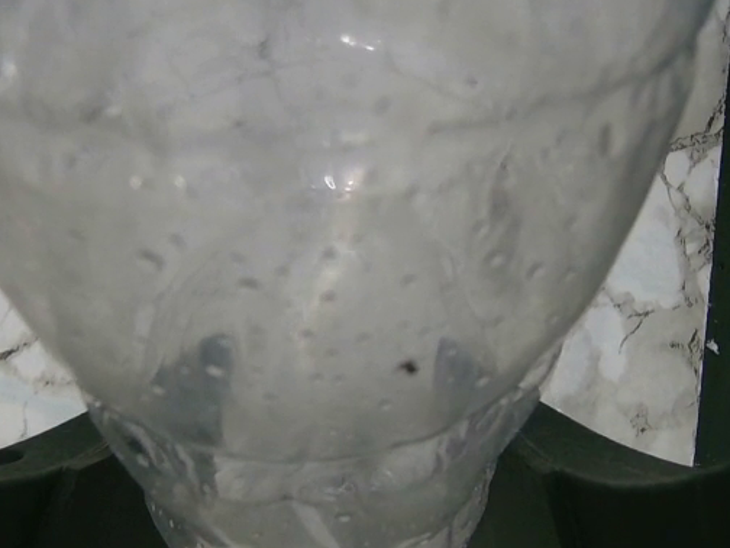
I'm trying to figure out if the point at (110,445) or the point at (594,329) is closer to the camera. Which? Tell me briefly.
The point at (110,445) is in front.

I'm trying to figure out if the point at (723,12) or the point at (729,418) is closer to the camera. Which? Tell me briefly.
The point at (729,418) is in front.

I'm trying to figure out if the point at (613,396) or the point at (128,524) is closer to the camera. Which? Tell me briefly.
The point at (128,524) is in front.

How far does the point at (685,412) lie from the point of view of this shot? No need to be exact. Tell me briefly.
Roughly 0.20 m from the viewpoint.

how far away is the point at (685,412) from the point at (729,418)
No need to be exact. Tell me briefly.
About 0.02 m, straight-line.

